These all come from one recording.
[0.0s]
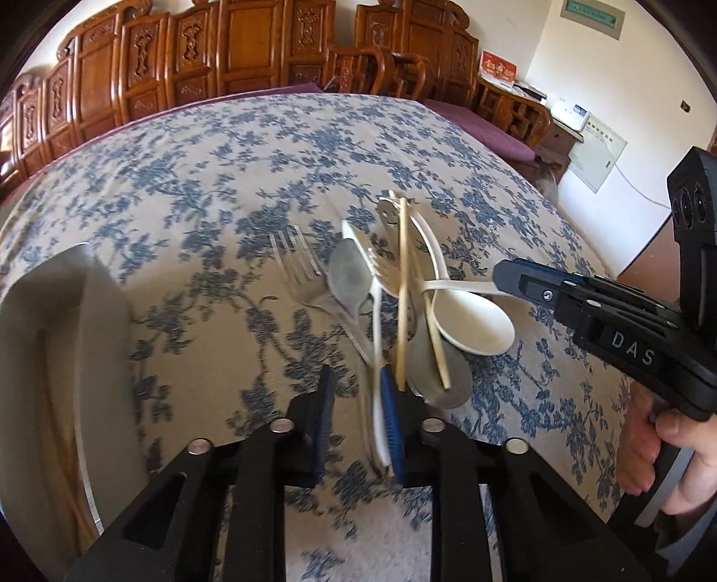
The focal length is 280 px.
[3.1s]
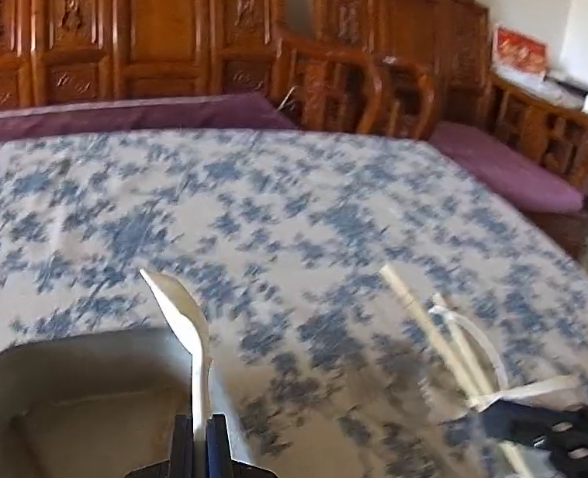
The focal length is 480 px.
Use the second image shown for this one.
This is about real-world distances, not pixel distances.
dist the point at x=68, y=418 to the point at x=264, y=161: 46.0 centimetres
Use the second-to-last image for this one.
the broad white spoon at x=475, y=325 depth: 16.8 centimetres
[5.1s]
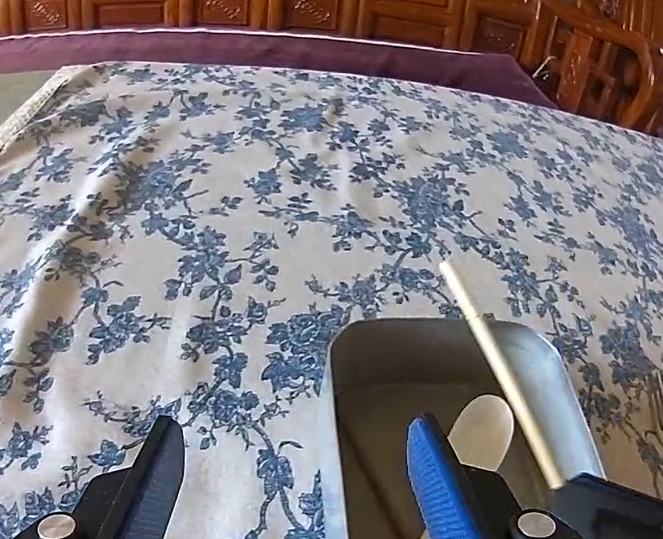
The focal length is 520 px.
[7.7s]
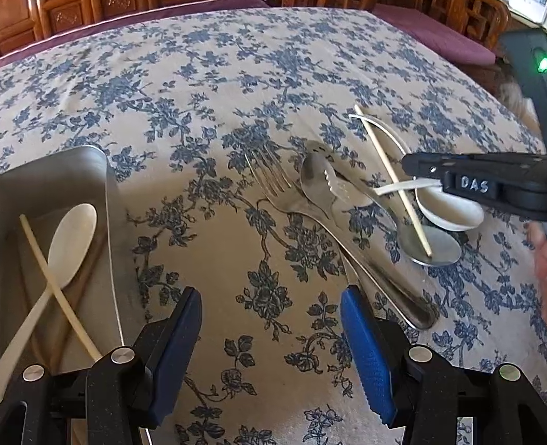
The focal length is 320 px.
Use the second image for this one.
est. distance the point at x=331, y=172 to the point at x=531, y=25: 162.8 centimetres
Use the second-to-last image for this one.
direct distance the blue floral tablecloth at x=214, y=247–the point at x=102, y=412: 14.9 centimetres
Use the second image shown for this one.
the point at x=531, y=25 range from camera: 167.4 centimetres
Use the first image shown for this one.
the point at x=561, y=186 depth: 128.1 centimetres
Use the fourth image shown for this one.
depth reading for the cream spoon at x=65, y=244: 17.9 centimetres
